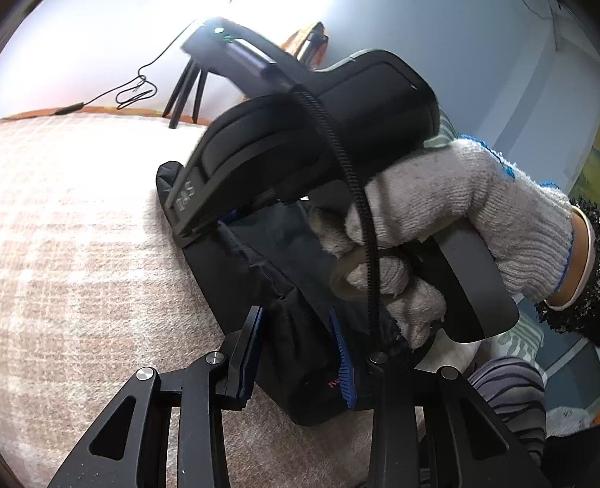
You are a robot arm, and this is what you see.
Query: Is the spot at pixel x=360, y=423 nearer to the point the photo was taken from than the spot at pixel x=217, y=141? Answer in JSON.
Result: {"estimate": false}
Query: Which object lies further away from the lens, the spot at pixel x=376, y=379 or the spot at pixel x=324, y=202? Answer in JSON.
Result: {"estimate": "spot at pixel x=324, y=202"}
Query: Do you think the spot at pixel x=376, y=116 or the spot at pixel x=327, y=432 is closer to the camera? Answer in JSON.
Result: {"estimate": "spot at pixel x=376, y=116"}
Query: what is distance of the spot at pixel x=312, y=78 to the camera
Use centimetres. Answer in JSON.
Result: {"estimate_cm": 6.2}
